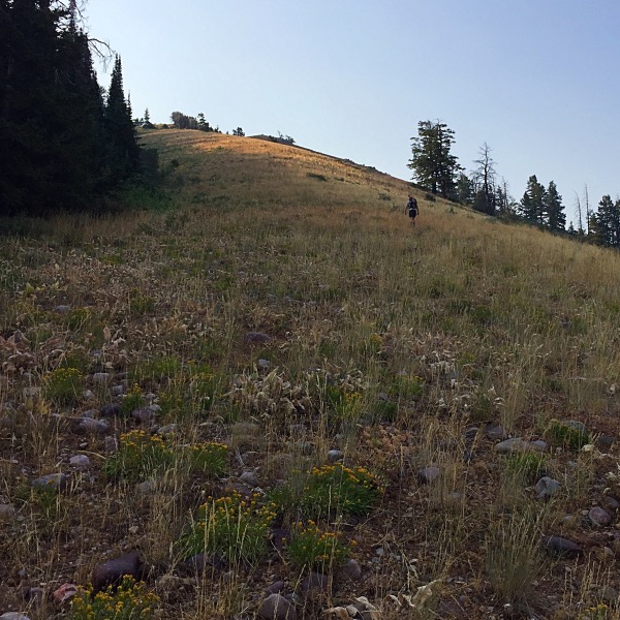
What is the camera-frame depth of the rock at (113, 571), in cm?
277.9
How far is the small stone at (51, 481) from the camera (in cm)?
339.8
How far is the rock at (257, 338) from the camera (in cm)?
658.2
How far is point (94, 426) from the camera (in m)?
4.184
